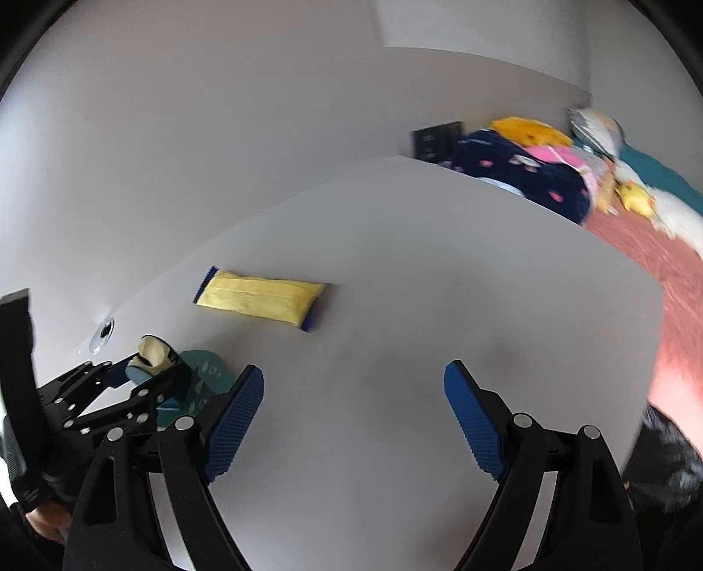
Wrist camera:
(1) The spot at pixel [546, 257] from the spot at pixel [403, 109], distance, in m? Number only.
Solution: 0.376
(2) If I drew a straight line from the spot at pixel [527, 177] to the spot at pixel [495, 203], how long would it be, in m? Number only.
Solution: 0.157
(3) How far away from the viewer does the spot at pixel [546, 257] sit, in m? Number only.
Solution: 0.219
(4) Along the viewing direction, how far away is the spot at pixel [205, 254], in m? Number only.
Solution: 0.333
